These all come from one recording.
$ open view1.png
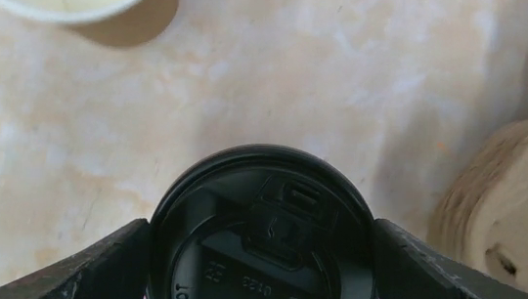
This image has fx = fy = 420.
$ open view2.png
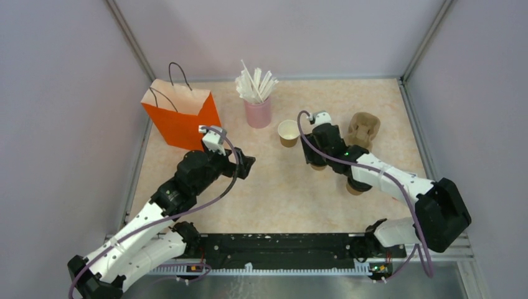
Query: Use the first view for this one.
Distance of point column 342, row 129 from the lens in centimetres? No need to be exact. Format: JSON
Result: {"estimate_cm": 26}
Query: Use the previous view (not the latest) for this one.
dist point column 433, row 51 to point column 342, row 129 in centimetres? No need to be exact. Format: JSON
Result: {"estimate_cm": 8}
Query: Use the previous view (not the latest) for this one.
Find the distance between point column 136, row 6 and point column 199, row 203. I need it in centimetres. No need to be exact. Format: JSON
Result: {"estimate_cm": 9}
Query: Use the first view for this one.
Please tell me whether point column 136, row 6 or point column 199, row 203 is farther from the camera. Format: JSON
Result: {"estimate": "point column 136, row 6"}
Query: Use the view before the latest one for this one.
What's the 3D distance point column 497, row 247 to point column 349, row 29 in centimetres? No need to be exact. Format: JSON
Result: {"estimate_cm": 15}
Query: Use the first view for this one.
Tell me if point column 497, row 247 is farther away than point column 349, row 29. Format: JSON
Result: {"estimate": false}
